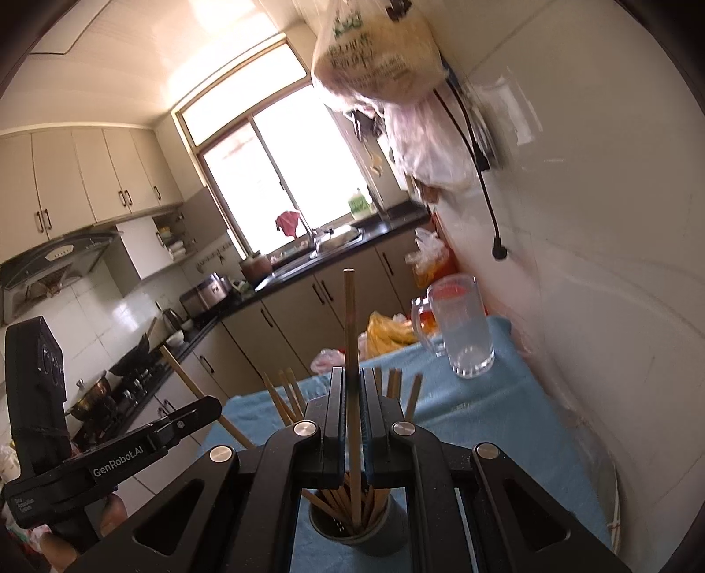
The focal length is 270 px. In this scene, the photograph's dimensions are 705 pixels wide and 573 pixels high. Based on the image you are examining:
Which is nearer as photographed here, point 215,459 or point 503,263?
point 215,459

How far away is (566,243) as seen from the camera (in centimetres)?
28.9

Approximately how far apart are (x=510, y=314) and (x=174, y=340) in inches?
67.34

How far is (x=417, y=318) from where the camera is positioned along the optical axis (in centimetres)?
43.0

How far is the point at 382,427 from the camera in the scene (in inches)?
3.21

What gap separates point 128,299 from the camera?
1.467 meters

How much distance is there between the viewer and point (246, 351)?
173.4 cm

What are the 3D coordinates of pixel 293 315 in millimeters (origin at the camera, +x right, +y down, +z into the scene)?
(-320, 64, 1591)

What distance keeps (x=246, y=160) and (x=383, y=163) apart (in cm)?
107.5

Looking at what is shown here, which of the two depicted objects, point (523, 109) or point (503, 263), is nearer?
point (523, 109)

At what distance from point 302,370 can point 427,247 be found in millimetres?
1136

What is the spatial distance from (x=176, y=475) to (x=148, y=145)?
236.6 cm

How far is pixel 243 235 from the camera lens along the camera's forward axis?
6.711 ft

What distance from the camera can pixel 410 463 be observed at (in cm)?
6.7

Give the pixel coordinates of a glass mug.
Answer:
(463,326)

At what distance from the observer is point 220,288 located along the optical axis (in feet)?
5.564

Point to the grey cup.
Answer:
(375,537)

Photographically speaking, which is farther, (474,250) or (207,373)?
(207,373)

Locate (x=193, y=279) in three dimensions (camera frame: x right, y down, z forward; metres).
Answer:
(-1.365, -0.229, 2.121)
